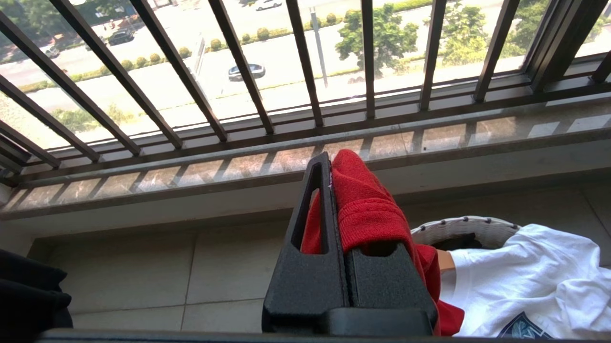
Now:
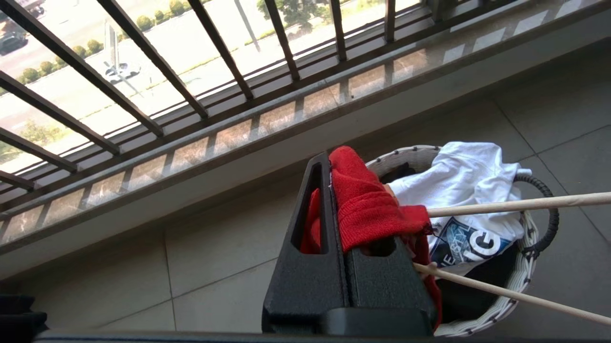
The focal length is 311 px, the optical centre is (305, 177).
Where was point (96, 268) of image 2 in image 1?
[125, 251]
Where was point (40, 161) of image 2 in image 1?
[111, 137]
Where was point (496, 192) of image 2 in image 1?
[588, 299]
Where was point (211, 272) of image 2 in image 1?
[230, 289]
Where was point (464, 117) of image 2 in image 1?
[540, 199]
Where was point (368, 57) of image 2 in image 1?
[450, 113]
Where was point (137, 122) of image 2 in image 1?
[207, 122]
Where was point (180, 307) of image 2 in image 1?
[190, 317]
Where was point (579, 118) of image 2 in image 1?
out of view
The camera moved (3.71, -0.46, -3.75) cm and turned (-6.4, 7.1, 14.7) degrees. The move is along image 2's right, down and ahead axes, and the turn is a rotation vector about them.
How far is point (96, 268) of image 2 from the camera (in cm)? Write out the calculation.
Match in image 1: (125, 251)
Lens distortion: small
Without the rotation = (125, 251) rotated by (6.4, -7.1, -14.7) degrees = (99, 270)
Parallax in x = 99 − 96 = 3 px, too small to triangulate
Estimated depth ≈ 106.0 cm
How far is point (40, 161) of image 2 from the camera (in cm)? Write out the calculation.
Match in image 1: (111, 137)
Lens distortion: small
Without the rotation = (111, 137) rotated by (6.4, -7.1, -14.7) degrees = (41, 158)
Parallax in y = 158 − 161 = -3 px, too small to triangulate
Estimated depth ≈ 81.8 cm
